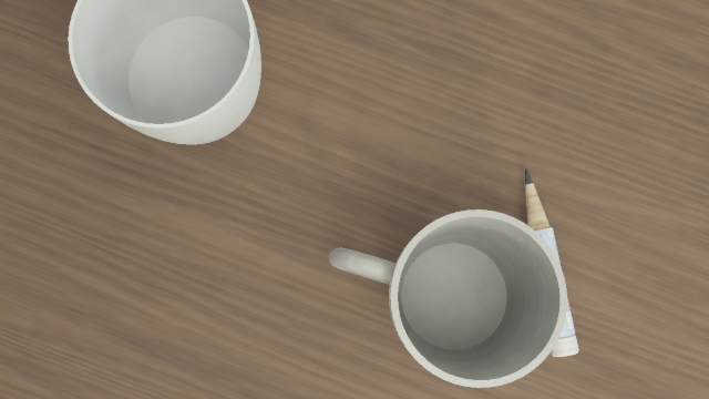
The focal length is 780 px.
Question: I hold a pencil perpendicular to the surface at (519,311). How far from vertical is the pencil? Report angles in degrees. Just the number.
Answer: 82

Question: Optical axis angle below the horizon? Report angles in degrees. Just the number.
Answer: 83

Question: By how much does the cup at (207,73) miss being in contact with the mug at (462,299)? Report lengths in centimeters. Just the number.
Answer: 8.8

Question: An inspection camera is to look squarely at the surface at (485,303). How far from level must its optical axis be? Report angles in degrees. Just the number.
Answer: 90

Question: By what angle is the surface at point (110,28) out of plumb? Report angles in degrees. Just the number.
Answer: 5

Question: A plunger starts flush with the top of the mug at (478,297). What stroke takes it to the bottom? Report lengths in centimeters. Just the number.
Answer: 8.8

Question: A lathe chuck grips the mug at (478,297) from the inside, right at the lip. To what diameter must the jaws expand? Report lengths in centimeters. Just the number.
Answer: 7.5

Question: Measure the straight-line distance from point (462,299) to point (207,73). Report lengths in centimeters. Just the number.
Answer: 19.9

